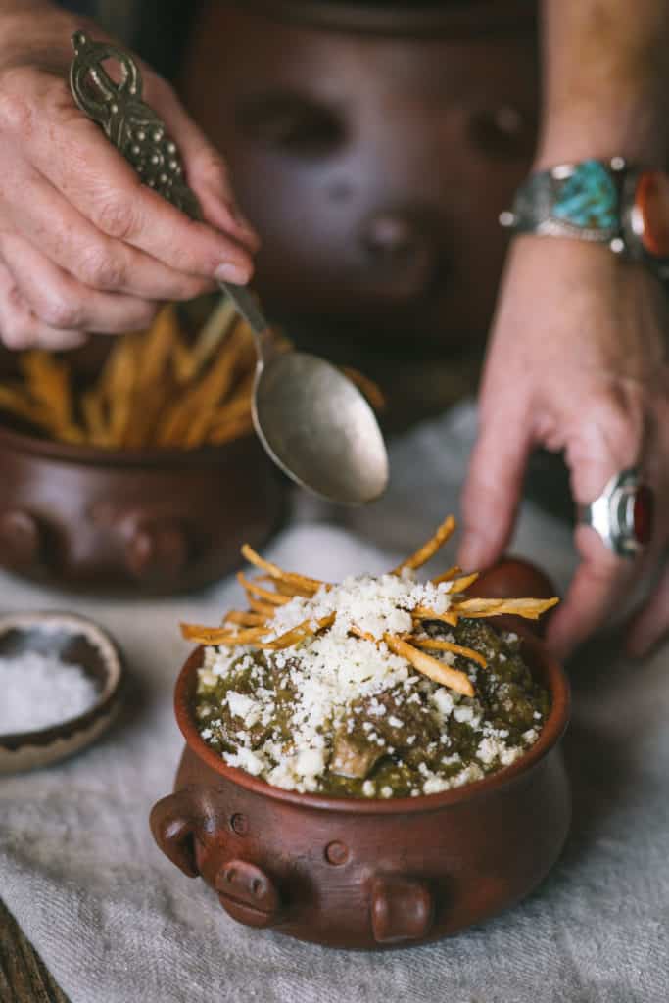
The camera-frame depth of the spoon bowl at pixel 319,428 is 63.6cm.
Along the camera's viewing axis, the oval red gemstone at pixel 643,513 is 62.4cm out.
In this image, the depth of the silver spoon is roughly 63.3cm.
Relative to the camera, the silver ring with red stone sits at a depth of 62.4cm.
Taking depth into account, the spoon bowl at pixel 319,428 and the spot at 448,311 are 21.8cm apart.
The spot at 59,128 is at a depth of 55.9cm.
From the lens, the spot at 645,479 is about 63.7cm away.
